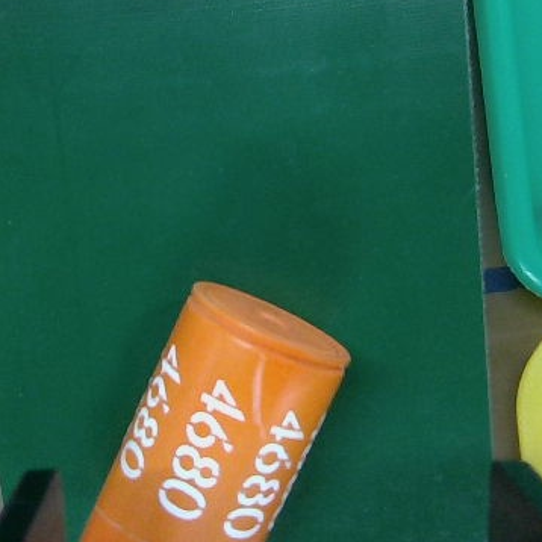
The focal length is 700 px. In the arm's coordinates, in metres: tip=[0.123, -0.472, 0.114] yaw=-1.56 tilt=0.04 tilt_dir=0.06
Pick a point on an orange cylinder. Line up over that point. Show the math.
Orange cylinder: at (244, 380)
Where the gripper would land: (269, 468)
Error right in the picture ≈ -0.005 m
Error up in the picture ≈ 0.022 m
Picture right, in the arm's axes = (cos(yaw), sin(yaw)) = (cos(-1.56), sin(-1.56)) = (0.011, -1.000)
Picture up, in the arm's axes = (-sin(yaw), cos(yaw)) = (1.000, 0.011)
Move = error right × picture right + error up × picture up = -0.005 × (0.011, -1.000) + 0.022 × (1.000, 0.011) = (0.022, 0.005) m
Target = tip + move = (0.123, -0.472) + (0.022, 0.005) = (0.145, -0.467) m
Length of the move = √(0.022² + 0.005²) = 0.023 m
Already lined up (within 0.02 m)? 0.023 ≥ 0.02, so no
